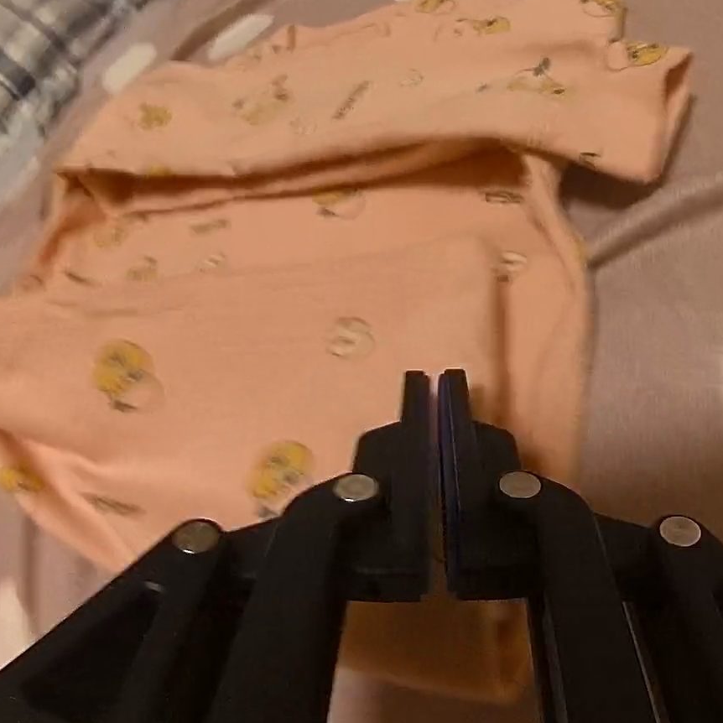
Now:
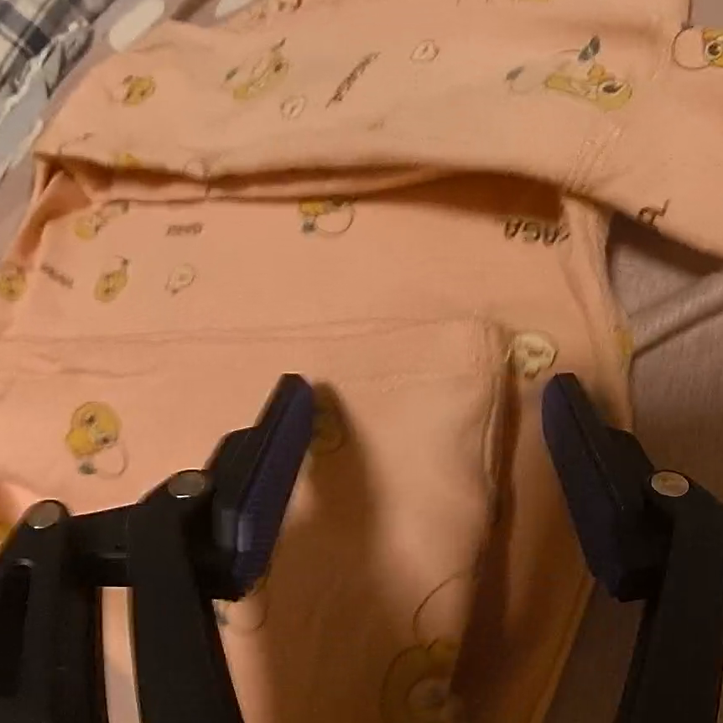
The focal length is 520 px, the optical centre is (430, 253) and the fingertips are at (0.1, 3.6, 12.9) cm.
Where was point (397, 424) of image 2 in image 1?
[413, 321]
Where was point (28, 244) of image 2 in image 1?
[47, 254]
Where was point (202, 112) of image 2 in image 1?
[220, 131]
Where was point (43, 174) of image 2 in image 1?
[63, 190]
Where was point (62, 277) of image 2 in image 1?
[86, 280]
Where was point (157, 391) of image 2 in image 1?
[188, 326]
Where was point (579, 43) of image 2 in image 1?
[534, 63]
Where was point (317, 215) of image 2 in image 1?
[332, 203]
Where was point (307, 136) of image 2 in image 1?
[322, 137]
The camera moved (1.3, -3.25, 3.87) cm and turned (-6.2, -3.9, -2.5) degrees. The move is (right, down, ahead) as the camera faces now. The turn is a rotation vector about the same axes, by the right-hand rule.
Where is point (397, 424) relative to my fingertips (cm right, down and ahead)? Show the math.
Same point in image 1: (413, 321)
Lens distortion: small
With the camera's turn undone = (413, 321) rotated by (6.2, 3.9, 2.5) degrees = (447, 264)
Disparity in y = 264 - 424 = -160 px
Pixels from centre = 264 - 253 = 11 px
Depth = (focal length * move down - pixels from centre * move ahead) / disparity = (520 * (-3.25) - 11 * 3.87) / (-160) = (-1690 - 42.57) / (-160) = -1732.57 / (-160) = 10.8 cm
Right of the camera = (x - centre x) * depth / focal length = (397 - 430) * 10.8 / 520 = -0.7 cm
Down from the camera = (y - centre y) * depth / focal length = (424 - 253) * 10.8 / 520 = 3.6 cm
From the fingertips = (right, down, depth) - fingertips = (-0.7, 3.6, 10.8) - (0.1, 3.6, 12.9) = (-0.8, 0.0, -2.1) cm
Between the fingers? yes
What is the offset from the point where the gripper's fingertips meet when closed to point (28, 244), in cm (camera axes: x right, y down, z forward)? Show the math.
Same point in image 1: (47, 254)
Lens distortion: too large to triangulate
Depth ~ 23.5 cm
Right of the camera ~ -23.4 cm
Down from the camera ~ -0.5 cm
From the fingertips = (right, down, depth) - fingertips = (-23.4, -0.5, 23.5) - (0.1, 3.6, 12.9) = (-23.5, -4.1, 10.6) cm
Between the fingers? no
